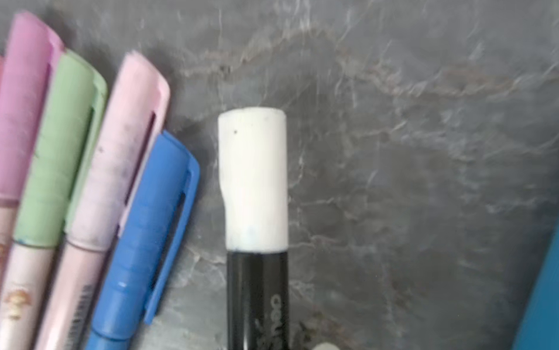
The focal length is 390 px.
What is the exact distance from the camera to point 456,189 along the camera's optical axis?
121 mm

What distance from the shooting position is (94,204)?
4.62 inches

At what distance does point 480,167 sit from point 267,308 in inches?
2.97

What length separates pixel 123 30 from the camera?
0.13 metres

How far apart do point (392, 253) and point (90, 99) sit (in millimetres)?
104

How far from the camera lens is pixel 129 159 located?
0.12 meters

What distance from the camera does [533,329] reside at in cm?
11.0

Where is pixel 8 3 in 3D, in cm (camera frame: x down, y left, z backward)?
(-5.9, 10.0, -13.7)

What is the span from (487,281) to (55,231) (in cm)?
13.0

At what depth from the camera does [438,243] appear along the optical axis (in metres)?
0.12

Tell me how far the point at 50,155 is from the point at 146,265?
0.146ft

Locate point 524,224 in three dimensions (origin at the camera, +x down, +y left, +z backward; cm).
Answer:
(1.3, -7.0, -12.0)

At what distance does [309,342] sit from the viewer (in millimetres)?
122

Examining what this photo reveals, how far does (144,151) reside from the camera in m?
0.13

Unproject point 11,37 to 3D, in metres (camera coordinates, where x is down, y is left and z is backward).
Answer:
(-0.043, 0.089, -0.124)

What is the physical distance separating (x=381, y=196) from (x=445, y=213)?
0.061 feet

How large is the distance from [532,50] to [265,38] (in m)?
0.08

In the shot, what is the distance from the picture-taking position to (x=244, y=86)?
0.421 feet
